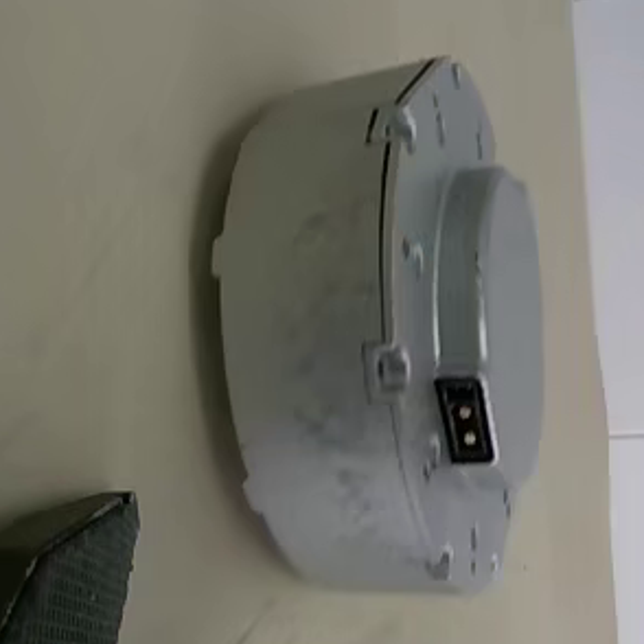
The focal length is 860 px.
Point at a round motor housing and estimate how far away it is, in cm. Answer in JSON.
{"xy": [375, 259], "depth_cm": 10.6}
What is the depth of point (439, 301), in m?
0.118
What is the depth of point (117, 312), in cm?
10.8
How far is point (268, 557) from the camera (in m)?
0.139
